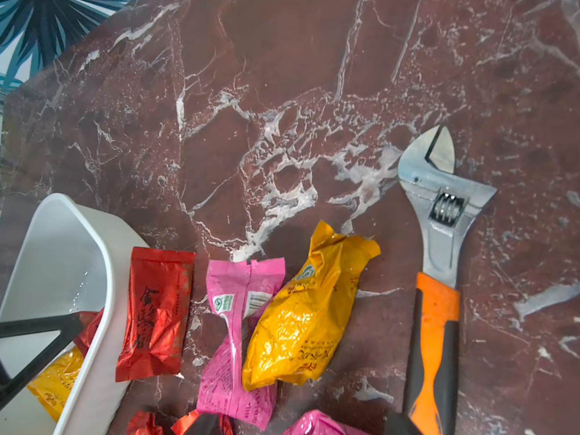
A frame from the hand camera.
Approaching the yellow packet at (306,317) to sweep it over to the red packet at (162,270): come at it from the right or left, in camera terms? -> right
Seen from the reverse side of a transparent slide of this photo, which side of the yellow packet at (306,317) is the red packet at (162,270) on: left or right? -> right
